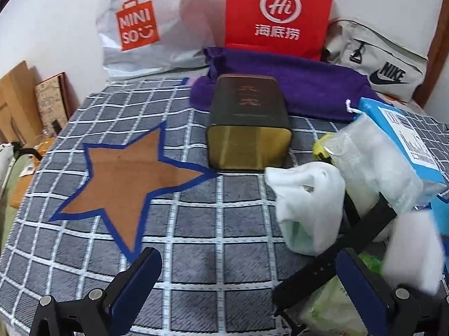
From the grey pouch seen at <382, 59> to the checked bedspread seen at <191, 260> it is 57.7 centimetres.
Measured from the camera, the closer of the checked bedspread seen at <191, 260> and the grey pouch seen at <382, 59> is the checked bedspread.
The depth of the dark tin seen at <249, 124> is 17.5 centimetres.
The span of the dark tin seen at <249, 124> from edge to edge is 7.4 centimetres.
